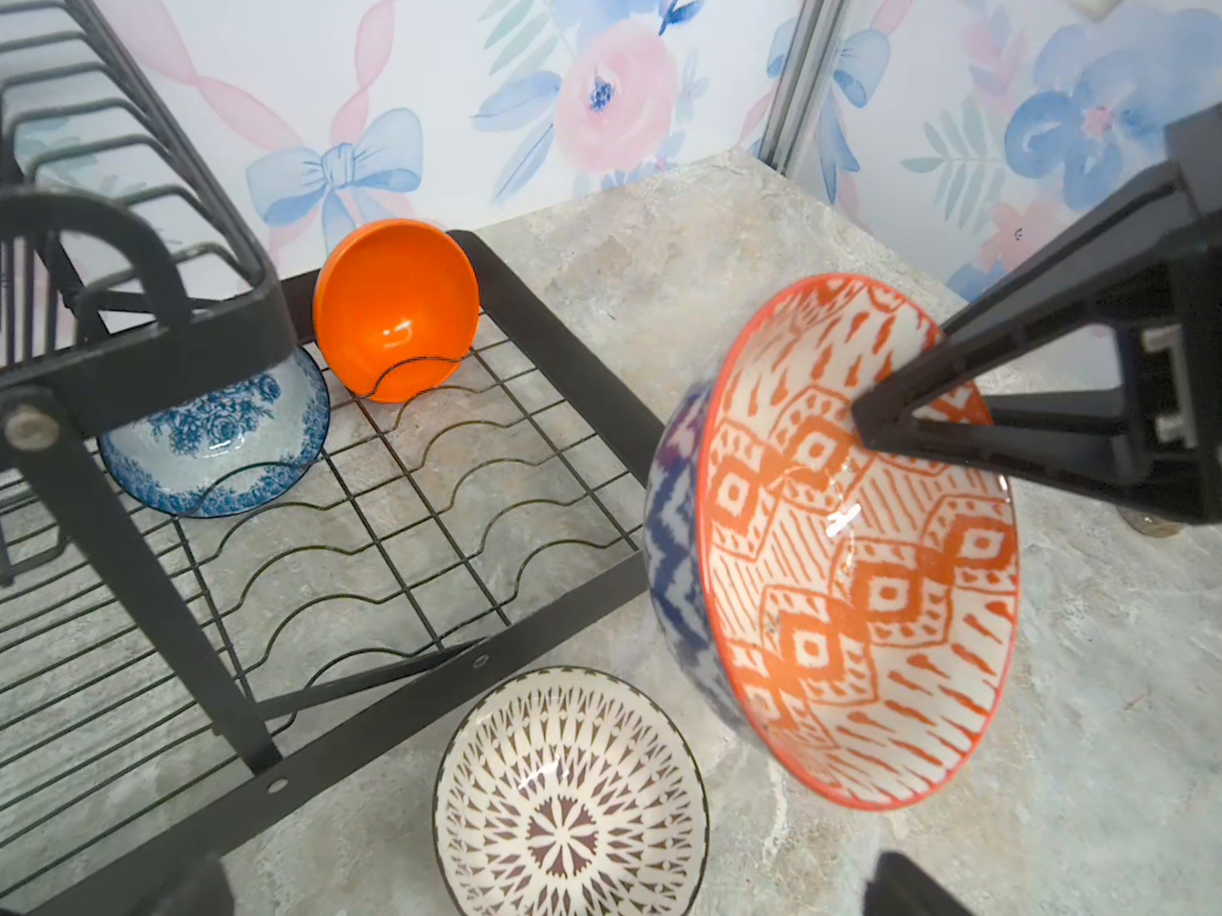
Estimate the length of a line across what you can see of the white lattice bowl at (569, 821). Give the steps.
Actual span ≈ 11.4 cm
Edge pixels: (432, 823), (708, 823)
Apparent span = 708 - 432 = 276 px
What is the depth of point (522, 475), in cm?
44.0
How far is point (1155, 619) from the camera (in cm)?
41.8
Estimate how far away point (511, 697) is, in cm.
30.2
